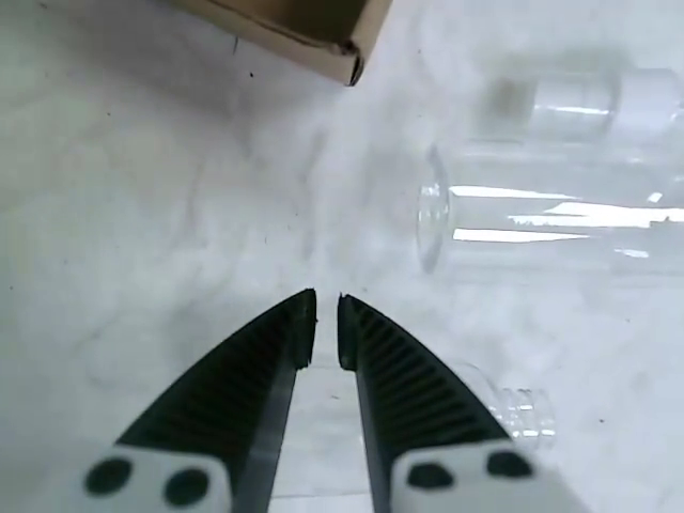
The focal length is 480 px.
What's the camera depth reading for the big bottle at [545, 219], in metres?
=> 0.168 m.
Is the point at [230, 88] nearer the camera than the point at [394, 480], or is it the reverse?
=> The point at [394, 480].
What's the distance from my viewpoint to the point at [467, 484], in metres?
=> 0.074 m.
